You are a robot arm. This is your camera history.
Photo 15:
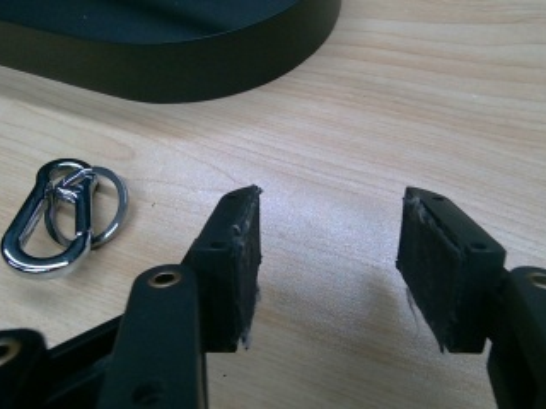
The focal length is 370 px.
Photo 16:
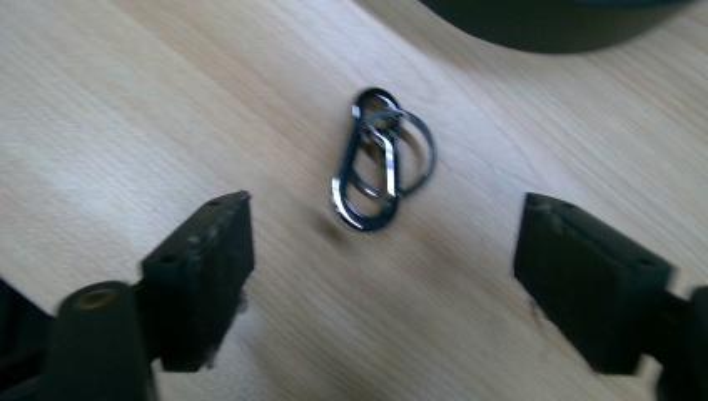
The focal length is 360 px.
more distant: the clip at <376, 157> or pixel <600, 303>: the clip at <376, 157>
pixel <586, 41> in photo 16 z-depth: 12cm
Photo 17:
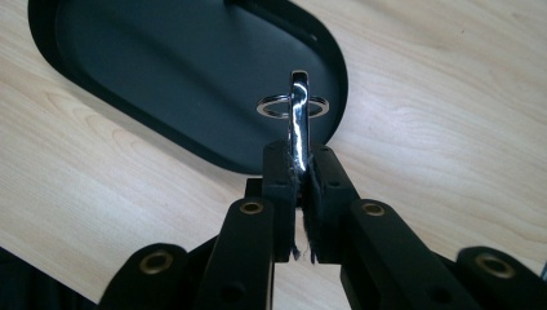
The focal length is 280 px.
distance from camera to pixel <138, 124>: 26cm
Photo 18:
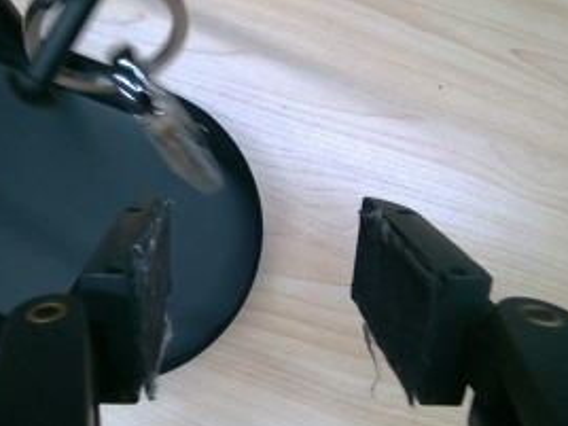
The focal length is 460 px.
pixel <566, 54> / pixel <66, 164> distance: 31cm
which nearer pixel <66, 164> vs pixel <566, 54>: pixel <66, 164>
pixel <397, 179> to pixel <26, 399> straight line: 25cm
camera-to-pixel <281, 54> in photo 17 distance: 27cm
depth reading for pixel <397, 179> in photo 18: 28cm
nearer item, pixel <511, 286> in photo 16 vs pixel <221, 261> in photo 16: pixel <221, 261> in photo 16
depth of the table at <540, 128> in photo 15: 14cm
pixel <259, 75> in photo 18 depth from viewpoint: 28cm
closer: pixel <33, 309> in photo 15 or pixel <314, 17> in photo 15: pixel <33, 309> in photo 15
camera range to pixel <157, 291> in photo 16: 6cm
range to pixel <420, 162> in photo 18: 28cm
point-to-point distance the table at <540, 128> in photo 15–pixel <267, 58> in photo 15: 11cm
